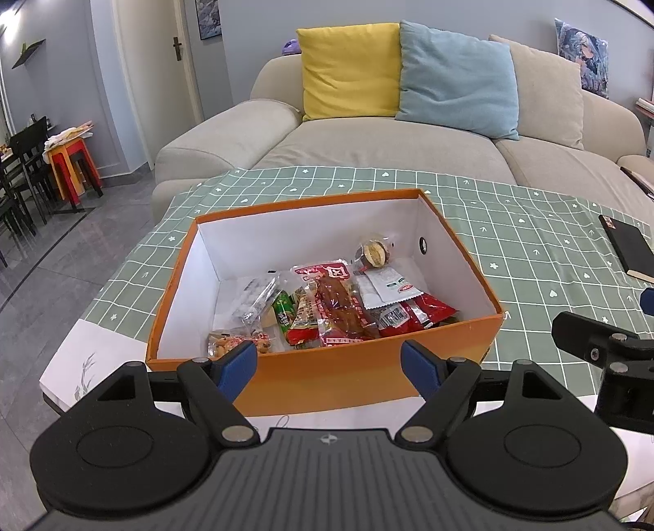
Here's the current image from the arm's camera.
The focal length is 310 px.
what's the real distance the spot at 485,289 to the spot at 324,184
Around 0.479 metres.
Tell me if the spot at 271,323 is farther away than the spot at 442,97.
Nope
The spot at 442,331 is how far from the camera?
About 0.212 metres.
